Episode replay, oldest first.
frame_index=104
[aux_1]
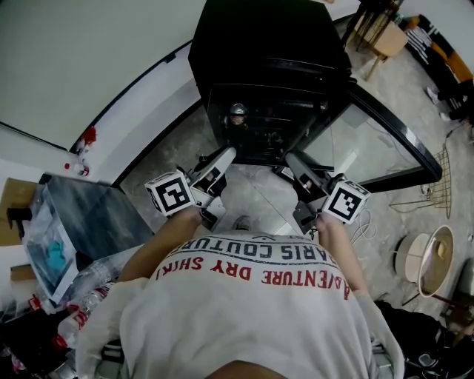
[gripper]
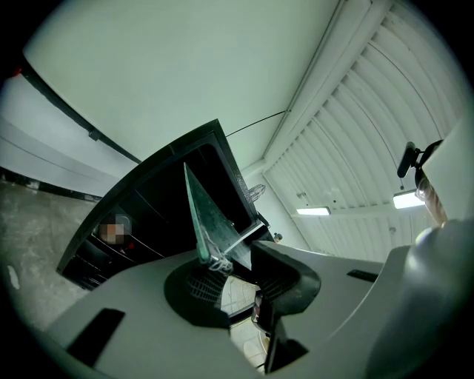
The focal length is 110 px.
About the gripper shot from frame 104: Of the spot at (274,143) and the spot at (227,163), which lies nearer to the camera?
spot at (227,163)
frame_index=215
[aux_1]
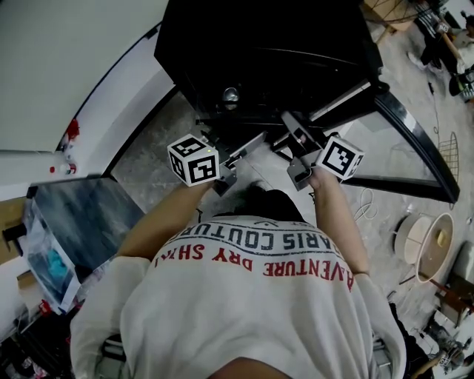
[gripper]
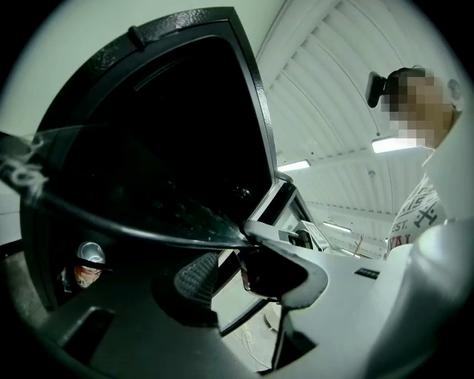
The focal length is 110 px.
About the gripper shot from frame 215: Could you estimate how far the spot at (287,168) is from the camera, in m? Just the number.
2.60
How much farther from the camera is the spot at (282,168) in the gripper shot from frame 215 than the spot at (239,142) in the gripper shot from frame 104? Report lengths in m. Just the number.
1.15
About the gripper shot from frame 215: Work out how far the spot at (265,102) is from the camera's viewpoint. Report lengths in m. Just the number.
0.13
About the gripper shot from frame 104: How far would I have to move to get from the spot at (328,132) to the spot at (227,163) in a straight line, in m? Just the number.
1.99
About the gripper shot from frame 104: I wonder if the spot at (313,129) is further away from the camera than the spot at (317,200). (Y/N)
N
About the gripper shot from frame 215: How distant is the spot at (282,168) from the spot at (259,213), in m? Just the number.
2.76
